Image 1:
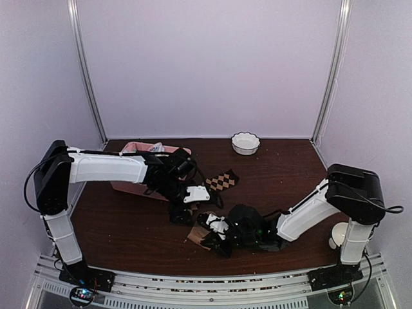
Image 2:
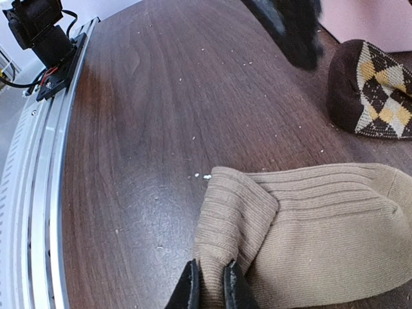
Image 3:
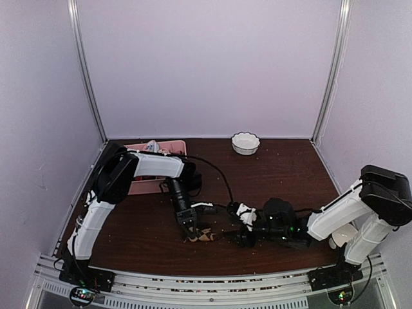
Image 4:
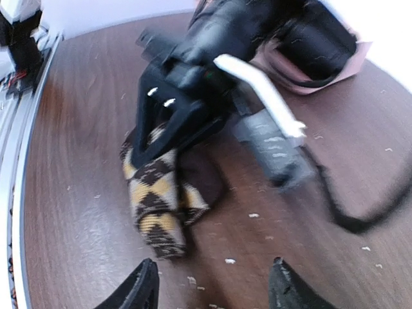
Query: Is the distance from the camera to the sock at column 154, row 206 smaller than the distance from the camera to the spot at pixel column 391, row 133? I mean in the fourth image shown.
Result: Yes
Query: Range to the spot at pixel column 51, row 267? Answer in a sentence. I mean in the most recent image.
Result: The image puts the spot at pixel column 51, row 267 at a depth of 0.126m.
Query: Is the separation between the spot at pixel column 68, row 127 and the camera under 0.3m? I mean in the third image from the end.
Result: Yes
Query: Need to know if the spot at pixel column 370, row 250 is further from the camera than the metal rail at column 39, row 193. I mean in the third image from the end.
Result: No
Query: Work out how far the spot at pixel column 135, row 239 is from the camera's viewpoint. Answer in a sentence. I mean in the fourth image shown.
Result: In camera coordinates, the spot at pixel column 135, row 239 has a depth of 0.150m.
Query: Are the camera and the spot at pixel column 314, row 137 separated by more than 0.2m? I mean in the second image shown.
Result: No
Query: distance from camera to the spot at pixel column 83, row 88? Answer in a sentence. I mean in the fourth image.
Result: Along the camera's viewing axis, the spot at pixel column 83, row 88 is 0.276m out.
